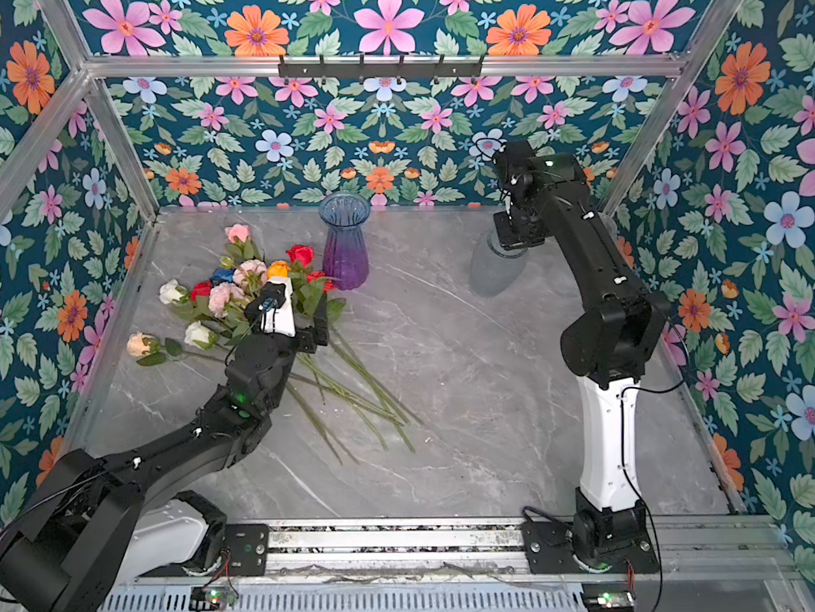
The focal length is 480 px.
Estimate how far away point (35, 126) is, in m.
0.81
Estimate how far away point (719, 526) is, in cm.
78.4
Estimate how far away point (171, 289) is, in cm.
102.6
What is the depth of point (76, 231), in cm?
96.5
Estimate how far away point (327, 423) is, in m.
0.88
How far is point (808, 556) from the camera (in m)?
0.72
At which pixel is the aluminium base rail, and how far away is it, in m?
(383, 571), 0.737 m
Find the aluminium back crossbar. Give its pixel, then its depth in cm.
(386, 68), 93.2 cm
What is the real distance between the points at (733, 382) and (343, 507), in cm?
73.4
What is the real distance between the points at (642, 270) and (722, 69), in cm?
45.2
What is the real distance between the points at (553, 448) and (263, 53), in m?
0.92
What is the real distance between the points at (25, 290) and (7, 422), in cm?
21.7
